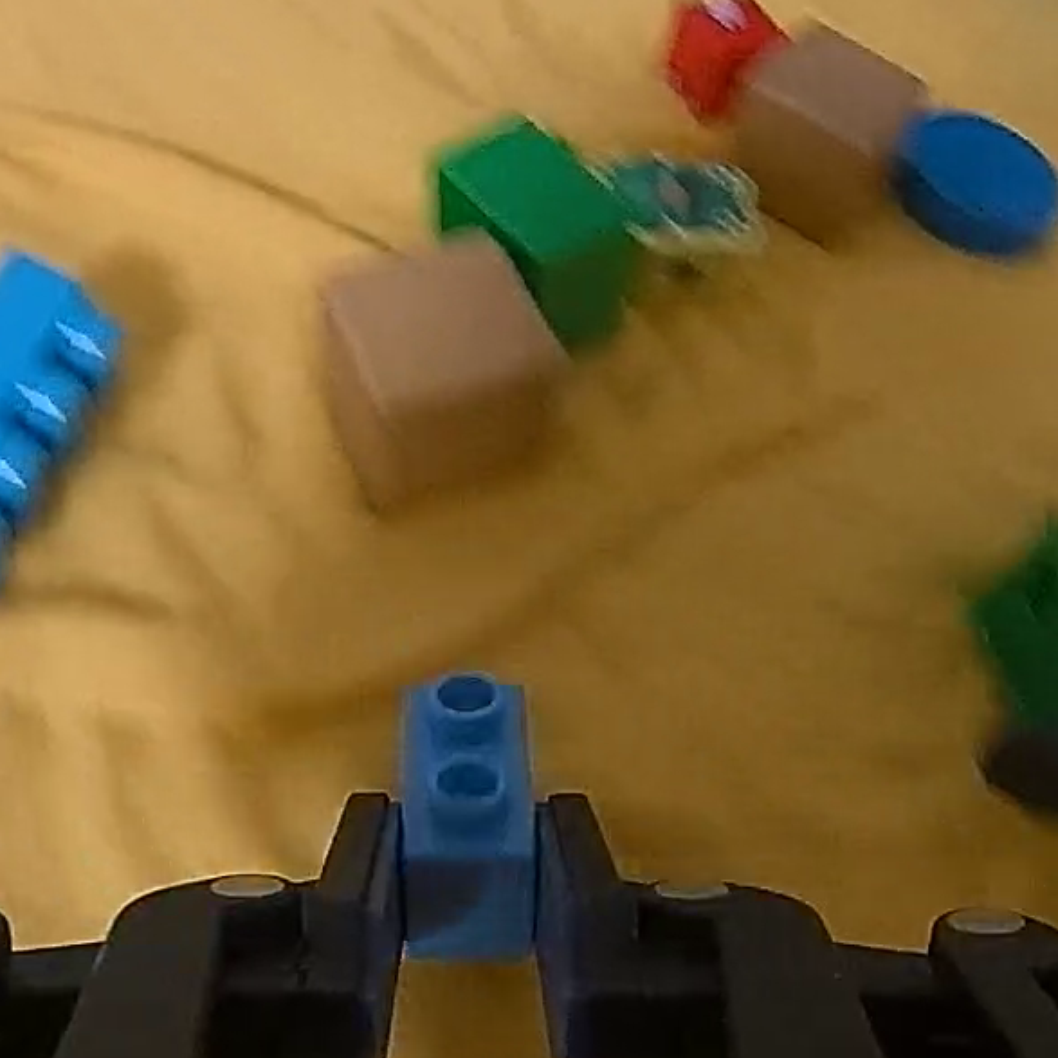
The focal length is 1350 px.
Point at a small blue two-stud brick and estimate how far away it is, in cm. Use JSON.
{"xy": [462, 813], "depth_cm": 13.3}
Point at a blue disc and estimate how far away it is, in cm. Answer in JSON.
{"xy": [981, 182], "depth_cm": 26.1}
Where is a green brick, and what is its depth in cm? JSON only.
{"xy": [539, 218], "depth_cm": 20.8}
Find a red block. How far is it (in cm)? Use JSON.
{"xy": [720, 47], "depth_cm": 26.3}
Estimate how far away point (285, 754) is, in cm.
18.1
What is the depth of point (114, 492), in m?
0.203
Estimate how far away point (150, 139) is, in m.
0.249
